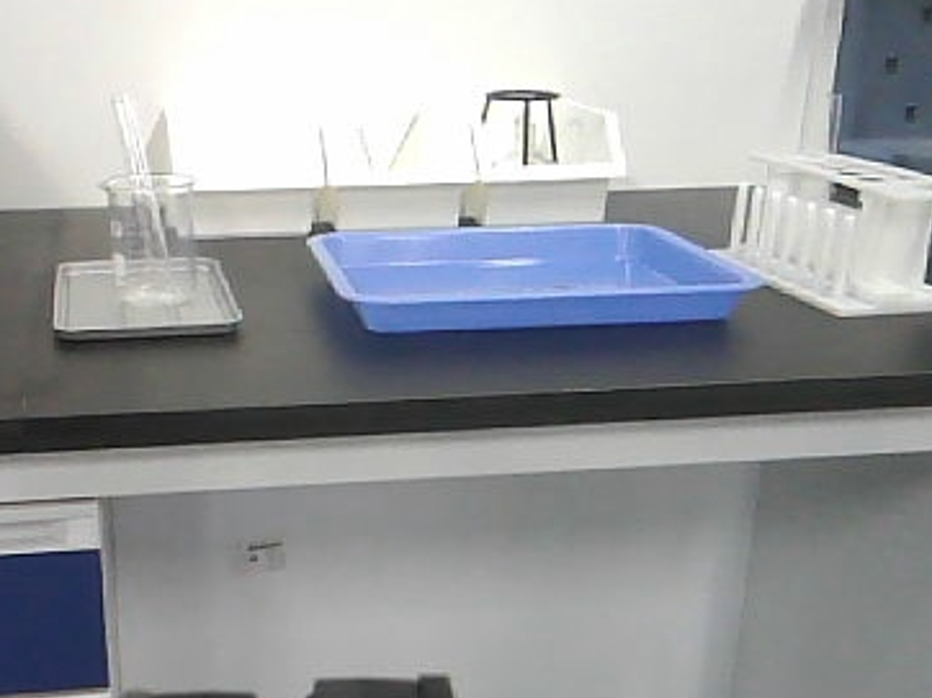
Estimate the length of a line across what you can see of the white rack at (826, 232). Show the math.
Physical size ≈ 17.4 cm
Edges: (736, 215), (928, 251)
Size in the image = sqrt((928 - 736)^2 + (251 - 215)^2) = 195 px
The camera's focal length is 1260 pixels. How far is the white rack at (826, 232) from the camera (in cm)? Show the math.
Distance from the camera = focal length * physical size / size in the image = 1260 * 17.4 / 195 = 112.4 cm
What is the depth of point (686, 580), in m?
1.335
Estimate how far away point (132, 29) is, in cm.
142.0
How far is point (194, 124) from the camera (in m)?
1.463
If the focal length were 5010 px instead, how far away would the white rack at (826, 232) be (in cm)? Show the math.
Distance from the camera = focal length * physical size / size in the image = 5010 * 17.4 / 195 = 447.0 cm
